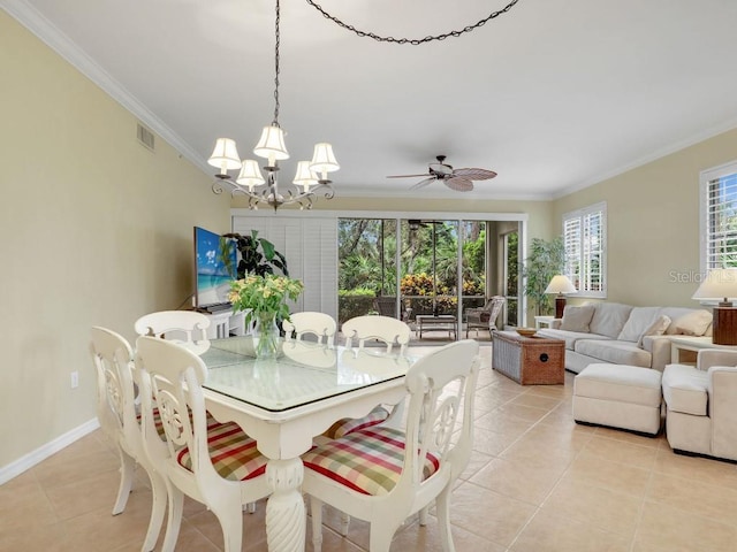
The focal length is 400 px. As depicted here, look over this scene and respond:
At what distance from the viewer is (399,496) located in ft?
4.20

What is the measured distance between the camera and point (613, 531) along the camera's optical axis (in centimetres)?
186

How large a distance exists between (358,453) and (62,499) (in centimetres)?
171

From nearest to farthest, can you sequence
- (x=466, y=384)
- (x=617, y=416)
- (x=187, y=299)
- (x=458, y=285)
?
(x=466, y=384) → (x=617, y=416) → (x=187, y=299) → (x=458, y=285)

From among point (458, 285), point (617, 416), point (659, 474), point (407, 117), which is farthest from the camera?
point (458, 285)

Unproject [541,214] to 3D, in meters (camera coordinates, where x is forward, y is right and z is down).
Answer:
(7.25, 3.11, -1.10)

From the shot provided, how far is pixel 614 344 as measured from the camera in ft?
14.4

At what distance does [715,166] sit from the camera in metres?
4.15

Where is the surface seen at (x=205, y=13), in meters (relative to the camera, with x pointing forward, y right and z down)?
(2.32, -0.93, -1.51)

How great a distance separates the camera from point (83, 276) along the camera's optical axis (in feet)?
9.58

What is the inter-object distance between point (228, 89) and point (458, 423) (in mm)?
3274

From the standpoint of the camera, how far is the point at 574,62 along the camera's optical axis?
2850mm

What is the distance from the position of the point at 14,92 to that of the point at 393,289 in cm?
546

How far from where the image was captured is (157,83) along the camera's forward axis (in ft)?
10.5

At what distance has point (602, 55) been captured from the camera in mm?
2760

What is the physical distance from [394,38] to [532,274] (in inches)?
203

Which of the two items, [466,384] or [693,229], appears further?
[693,229]

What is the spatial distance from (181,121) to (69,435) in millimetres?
2871

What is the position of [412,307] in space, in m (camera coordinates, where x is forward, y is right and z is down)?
(7.11, 0.78, 0.56)

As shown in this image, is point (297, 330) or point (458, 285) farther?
point (458, 285)

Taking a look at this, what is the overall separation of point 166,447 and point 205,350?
2.39 feet

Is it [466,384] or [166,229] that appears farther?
[166,229]

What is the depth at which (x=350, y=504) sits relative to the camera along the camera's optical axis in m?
1.39
